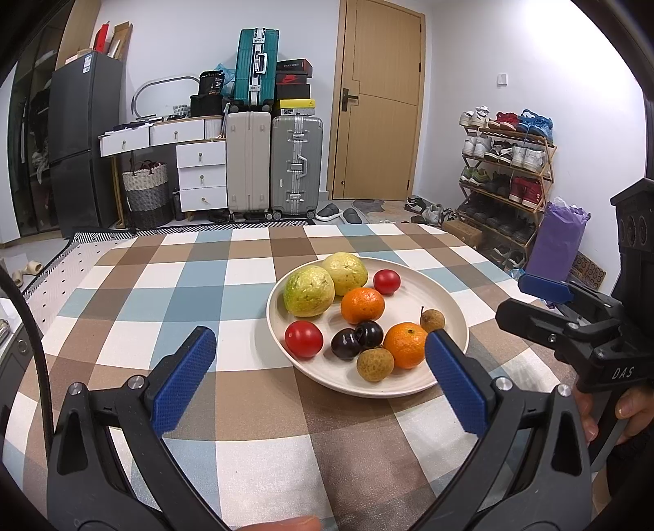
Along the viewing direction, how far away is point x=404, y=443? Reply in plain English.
Point x=404, y=443 lies at roughly 13.3 cm from the camera.

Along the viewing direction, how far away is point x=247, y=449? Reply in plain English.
Point x=247, y=449 lies at roughly 12.5 cm from the camera.

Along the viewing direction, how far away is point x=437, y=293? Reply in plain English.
Point x=437, y=293 lies at roughly 26.6 cm from the camera.

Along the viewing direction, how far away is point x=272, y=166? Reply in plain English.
Point x=272, y=166 lies at roughly 159.7 cm from the camera.

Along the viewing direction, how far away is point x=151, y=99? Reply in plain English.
Point x=151, y=99 lies at roughly 139.7 cm from the camera.

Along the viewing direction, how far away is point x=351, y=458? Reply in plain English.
Point x=351, y=458 lies at roughly 12.5 cm from the camera.

